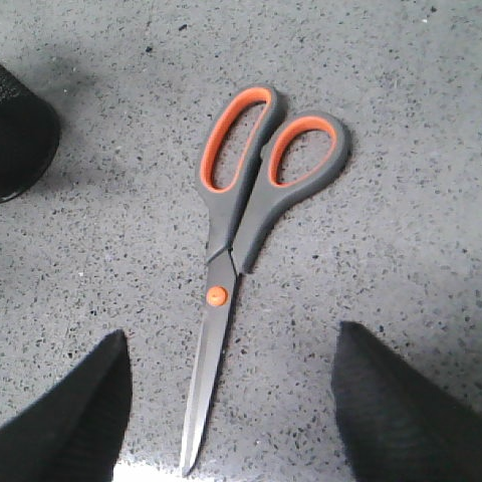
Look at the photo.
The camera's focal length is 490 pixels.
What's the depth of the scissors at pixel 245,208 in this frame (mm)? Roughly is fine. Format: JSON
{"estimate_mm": 256}

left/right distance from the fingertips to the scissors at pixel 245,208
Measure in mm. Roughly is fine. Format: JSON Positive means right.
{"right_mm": 7}

